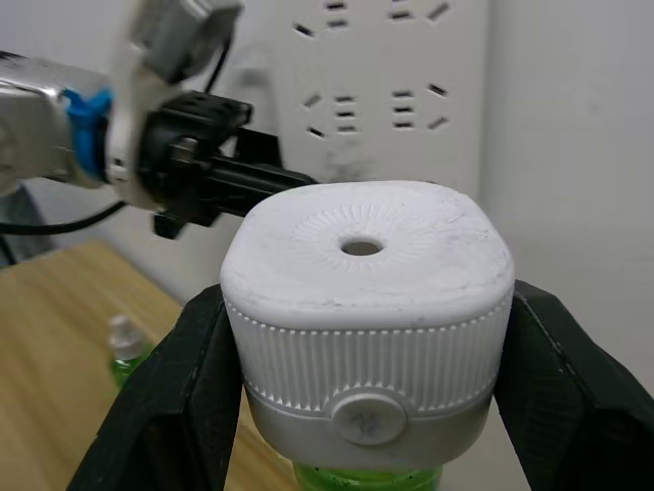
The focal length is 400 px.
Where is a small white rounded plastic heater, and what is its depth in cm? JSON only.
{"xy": [369, 291], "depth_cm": 6.6}
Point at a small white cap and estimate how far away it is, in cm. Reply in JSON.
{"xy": [128, 342], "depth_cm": 35.6}
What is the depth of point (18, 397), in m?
0.37
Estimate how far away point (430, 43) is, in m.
0.16
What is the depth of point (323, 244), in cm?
8.2
